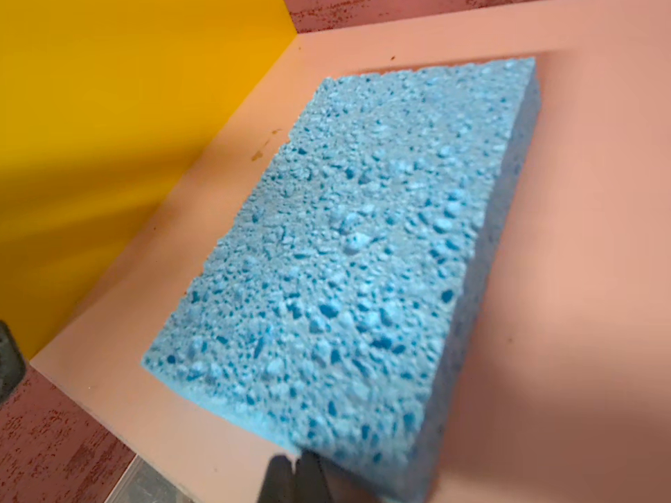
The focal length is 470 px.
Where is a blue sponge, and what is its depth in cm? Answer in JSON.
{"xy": [315, 339], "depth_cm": 10.8}
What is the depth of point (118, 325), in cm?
16.7
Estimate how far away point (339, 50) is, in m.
0.230
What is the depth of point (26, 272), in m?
0.169
